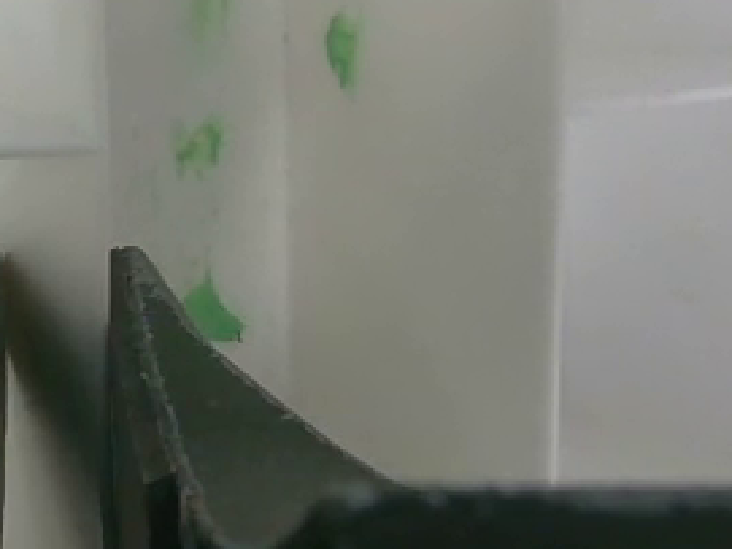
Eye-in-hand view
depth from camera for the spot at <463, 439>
around 17.6cm

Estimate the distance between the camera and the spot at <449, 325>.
around 17.3cm

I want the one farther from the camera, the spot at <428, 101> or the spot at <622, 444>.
the spot at <622, 444>

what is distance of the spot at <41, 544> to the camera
around 14.8cm

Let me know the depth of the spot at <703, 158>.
around 19.3cm

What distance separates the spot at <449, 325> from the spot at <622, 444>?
around 5.2cm

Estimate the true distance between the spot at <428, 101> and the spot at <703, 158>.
around 5.0cm

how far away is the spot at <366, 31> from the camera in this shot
around 17.1cm

